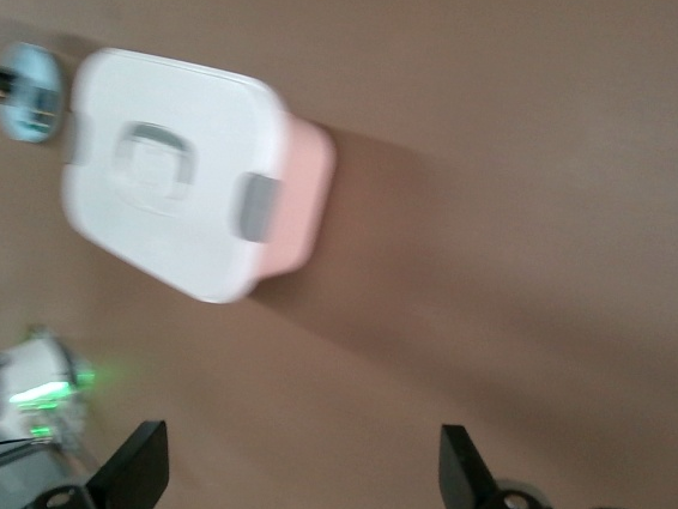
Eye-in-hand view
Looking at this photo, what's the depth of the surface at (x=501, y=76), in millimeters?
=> 476 millimeters
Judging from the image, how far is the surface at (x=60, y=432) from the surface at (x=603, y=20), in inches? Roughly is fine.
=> 44 inches
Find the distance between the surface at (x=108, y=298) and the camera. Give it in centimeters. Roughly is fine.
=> 83 centimeters
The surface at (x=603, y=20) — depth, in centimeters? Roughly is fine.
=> 43 centimeters
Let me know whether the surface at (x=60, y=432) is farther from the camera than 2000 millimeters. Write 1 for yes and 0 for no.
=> 0
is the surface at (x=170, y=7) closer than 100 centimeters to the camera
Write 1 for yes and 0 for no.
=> 1
